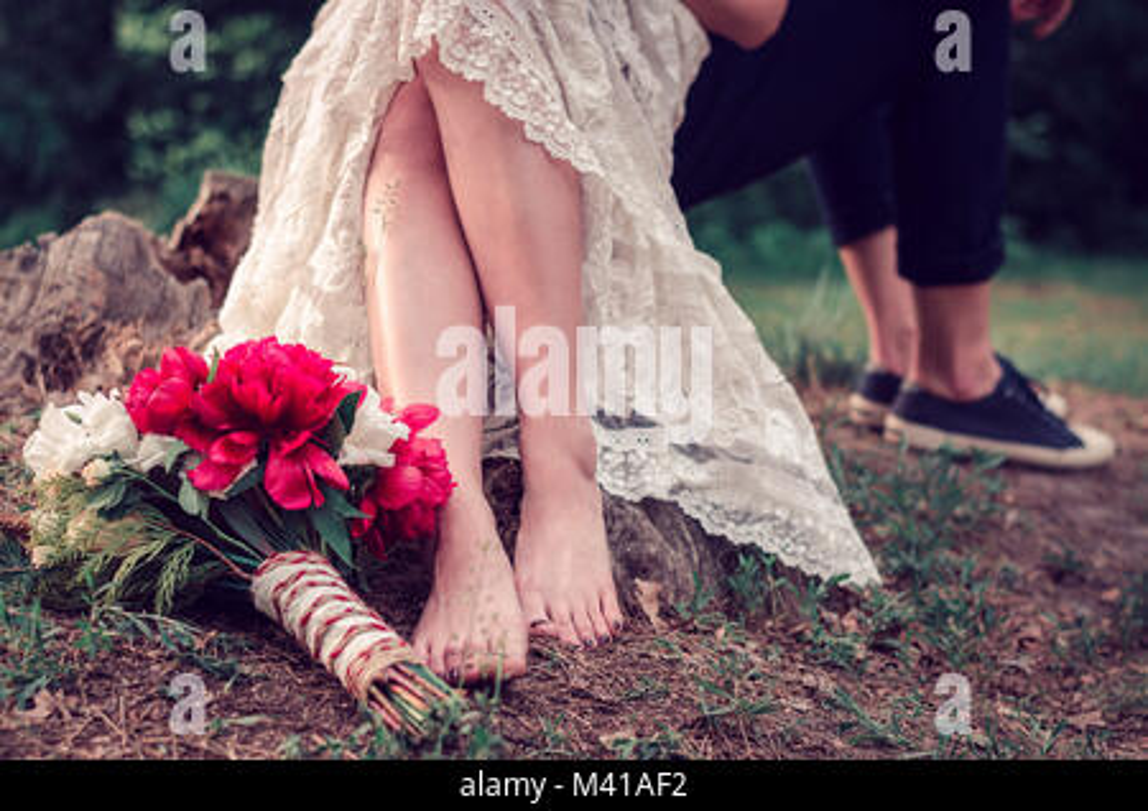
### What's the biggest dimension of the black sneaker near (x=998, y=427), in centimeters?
26 centimeters

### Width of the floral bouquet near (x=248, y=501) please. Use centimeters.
30 centimeters

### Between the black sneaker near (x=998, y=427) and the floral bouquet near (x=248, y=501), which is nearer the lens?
the floral bouquet

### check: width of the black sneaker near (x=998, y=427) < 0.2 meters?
yes

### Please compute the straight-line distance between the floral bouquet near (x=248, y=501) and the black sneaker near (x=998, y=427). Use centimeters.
97 centimeters

